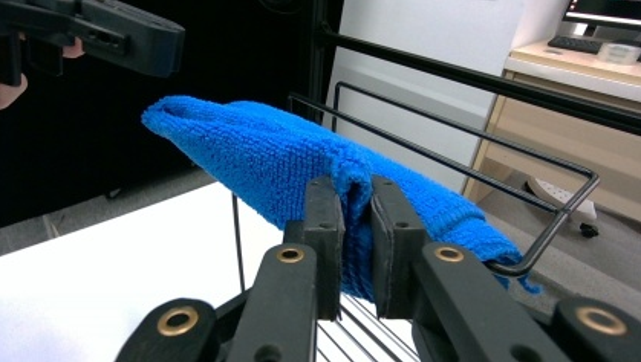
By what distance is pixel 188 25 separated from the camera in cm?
123.1

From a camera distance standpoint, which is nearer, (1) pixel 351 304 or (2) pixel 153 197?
(1) pixel 351 304

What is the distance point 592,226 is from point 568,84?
0.747 meters

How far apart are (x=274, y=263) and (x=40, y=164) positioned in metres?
1.542

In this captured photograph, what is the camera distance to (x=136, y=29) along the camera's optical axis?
158mm

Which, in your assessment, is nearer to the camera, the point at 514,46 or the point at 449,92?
the point at 514,46

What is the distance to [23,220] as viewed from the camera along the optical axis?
50.04 inches

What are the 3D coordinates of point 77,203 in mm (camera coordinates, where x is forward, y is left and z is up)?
(1372, 1014, -96)

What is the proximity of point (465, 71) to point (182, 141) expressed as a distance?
1.006 m

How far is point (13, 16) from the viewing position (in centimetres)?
13.8

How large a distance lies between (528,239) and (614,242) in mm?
371

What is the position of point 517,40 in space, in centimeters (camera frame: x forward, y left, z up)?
(114.0, -68.1, 48.6)

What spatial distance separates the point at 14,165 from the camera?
1.163 metres

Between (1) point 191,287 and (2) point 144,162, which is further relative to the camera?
(2) point 144,162

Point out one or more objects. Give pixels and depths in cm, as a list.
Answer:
- cloth (256,150): 13.0 cm

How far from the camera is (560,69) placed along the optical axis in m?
1.031

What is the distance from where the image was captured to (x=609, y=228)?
58.93 inches

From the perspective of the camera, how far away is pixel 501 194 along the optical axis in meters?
1.684
